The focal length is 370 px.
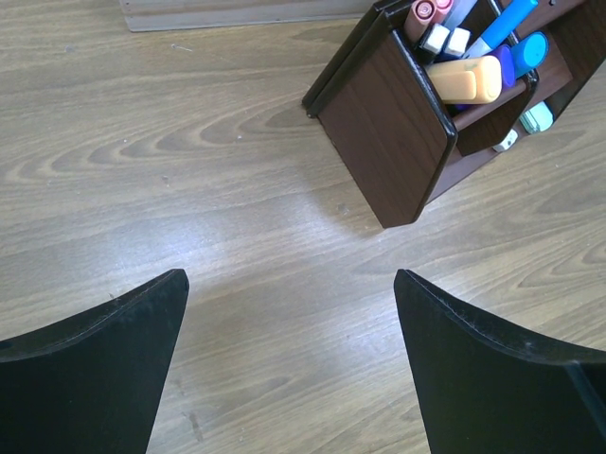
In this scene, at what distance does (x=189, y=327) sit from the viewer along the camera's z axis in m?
0.289

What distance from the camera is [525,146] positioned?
395 mm

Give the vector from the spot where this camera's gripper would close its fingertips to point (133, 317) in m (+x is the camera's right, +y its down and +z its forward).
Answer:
(-0.043, 0.006, -0.044)

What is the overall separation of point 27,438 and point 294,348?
0.824 ft

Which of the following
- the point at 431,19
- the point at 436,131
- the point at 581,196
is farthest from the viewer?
the point at 581,196

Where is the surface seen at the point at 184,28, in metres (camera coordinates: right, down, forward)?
(-0.102, -0.170, 0.308)

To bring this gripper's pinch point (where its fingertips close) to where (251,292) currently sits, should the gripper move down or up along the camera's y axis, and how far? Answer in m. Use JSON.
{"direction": "down", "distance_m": 0.032}

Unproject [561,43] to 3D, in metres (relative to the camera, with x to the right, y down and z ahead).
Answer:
(0.208, -0.153, 0.299)

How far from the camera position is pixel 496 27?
0.221 meters

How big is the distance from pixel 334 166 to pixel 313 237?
0.223 ft

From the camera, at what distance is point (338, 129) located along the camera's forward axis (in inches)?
12.24

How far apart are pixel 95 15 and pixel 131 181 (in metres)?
0.140

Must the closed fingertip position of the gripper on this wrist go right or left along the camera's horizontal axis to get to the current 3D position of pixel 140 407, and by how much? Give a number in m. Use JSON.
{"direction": "left", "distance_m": 0.042}

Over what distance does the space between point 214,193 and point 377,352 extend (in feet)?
0.645

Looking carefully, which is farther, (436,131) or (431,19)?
(436,131)

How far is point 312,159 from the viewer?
33.2 cm

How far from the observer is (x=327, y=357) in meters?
0.314

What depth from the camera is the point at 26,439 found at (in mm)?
68

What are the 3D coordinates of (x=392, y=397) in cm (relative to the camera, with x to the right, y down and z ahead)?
(7.7, 14.6, 32.5)

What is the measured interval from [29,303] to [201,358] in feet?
0.423

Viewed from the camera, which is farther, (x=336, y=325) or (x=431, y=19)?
(x=336, y=325)

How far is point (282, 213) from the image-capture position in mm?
319

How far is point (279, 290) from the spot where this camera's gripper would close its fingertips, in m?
0.165

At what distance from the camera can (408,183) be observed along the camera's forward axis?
267 millimetres

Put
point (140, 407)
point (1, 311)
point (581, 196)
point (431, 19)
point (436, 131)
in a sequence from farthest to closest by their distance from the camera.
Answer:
point (581, 196) → point (1, 311) → point (436, 131) → point (431, 19) → point (140, 407)

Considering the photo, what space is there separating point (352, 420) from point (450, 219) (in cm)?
20.5

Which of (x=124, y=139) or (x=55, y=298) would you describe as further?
(x=124, y=139)
